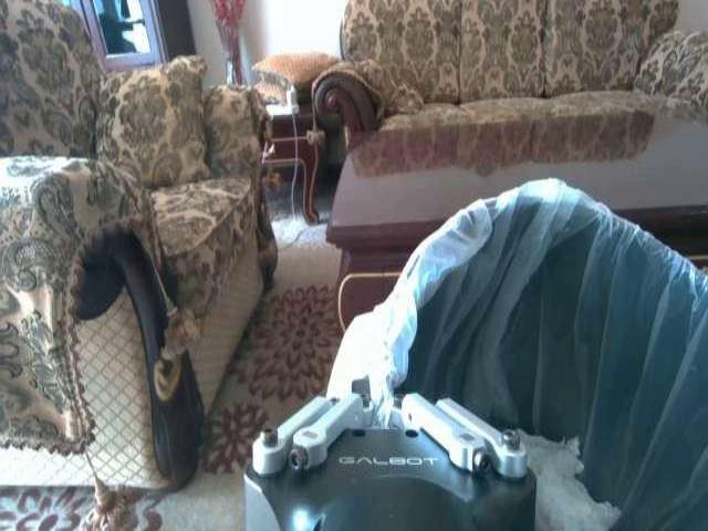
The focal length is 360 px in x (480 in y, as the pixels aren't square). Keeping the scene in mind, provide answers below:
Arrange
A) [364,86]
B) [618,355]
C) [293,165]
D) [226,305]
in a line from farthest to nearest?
[293,165] → [364,86] → [226,305] → [618,355]

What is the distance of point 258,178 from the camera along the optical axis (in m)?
1.448

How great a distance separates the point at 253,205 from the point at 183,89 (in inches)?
16.56

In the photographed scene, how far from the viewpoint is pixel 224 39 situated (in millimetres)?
2474

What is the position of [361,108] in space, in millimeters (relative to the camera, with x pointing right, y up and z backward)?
(16, 627, -1891)

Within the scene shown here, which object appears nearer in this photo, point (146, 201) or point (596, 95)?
point (146, 201)

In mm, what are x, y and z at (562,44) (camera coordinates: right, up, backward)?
(1271, 1039, -2221)

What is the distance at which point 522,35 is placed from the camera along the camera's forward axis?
2.246m

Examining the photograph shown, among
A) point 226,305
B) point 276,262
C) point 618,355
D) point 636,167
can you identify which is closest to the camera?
point 618,355

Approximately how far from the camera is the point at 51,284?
562 millimetres

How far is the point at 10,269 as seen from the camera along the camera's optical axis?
565 mm

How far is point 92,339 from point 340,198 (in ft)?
2.039

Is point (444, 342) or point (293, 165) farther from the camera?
point (293, 165)

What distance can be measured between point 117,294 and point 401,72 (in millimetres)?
2011

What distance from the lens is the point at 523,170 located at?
3.320 ft

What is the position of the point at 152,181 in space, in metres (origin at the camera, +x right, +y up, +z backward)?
(-0.747, 0.233, -1.298)

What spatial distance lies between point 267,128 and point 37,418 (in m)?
1.139

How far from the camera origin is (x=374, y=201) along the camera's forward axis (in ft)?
2.974

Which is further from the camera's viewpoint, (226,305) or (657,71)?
(657,71)

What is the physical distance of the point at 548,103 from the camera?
76.33 inches

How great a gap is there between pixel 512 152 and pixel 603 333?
3.412 feet

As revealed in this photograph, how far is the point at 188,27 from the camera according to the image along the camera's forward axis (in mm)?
2621

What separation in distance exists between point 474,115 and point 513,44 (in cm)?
58.5
